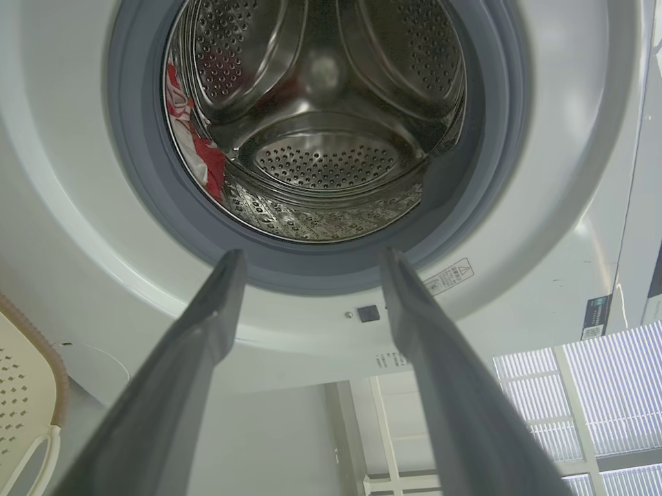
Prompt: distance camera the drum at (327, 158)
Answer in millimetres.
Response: 721 mm.

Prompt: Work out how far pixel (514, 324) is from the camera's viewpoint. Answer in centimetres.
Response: 37 cm.

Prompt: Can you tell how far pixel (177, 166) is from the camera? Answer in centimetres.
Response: 37 cm.

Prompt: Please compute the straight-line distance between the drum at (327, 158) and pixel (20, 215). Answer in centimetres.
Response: 53 cm.

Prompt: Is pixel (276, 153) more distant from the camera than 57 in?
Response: No.

